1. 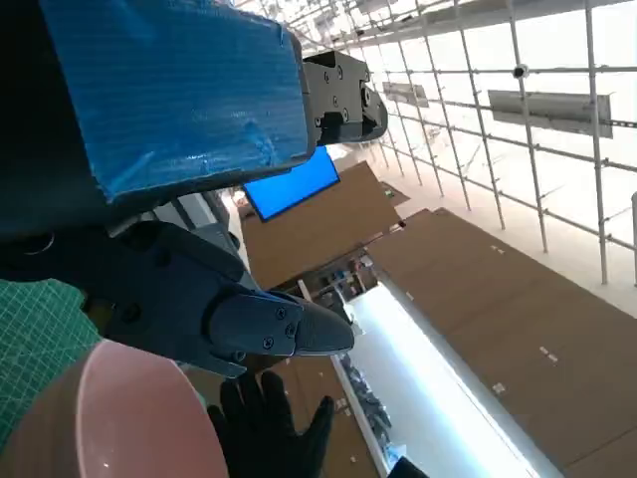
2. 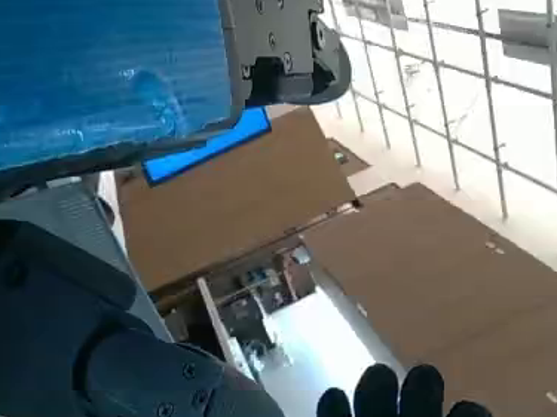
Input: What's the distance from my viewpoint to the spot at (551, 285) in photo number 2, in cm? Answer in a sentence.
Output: Relative to the camera, the spot at (551, 285) in photo number 2 sits at a depth of 272cm.
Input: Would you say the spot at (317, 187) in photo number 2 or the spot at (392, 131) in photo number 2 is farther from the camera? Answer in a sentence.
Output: As for the spot at (317, 187) in photo number 2 and the spot at (392, 131) in photo number 2, the farther away is the spot at (392, 131) in photo number 2.
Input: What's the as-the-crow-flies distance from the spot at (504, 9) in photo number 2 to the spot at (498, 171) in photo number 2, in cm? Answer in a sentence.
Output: The distance separating the spot at (504, 9) in photo number 2 and the spot at (498, 171) in photo number 2 is roughly 102cm.
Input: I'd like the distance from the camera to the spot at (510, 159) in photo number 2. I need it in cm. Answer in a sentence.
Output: The depth at the spot at (510, 159) in photo number 2 is 377cm.
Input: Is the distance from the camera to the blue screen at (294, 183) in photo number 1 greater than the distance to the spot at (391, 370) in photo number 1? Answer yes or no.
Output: No
